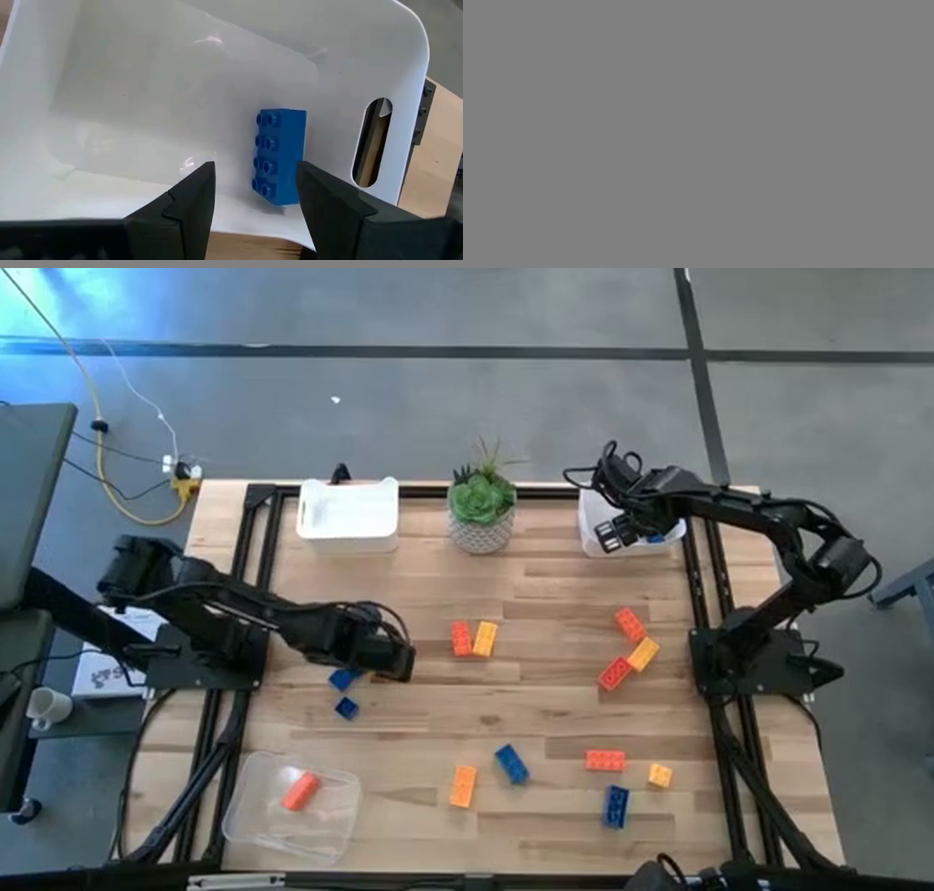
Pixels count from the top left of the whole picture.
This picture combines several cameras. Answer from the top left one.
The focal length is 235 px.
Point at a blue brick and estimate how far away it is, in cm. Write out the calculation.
Location: (279, 155)
Endpoints: (275, 205), (282, 108)
Size in the image = √((282 - 275)² + (205 - 108)²) = 97 px
Actual size ≈ 6.8 cm
Distance from the camera = focal length · actual size / size in the image = 235 · 6.8 / 97 = 16.5 cm
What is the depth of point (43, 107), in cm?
14.0
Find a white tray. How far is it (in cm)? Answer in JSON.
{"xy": [144, 101], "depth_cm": 16.1}
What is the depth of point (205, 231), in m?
0.083
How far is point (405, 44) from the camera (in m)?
0.133
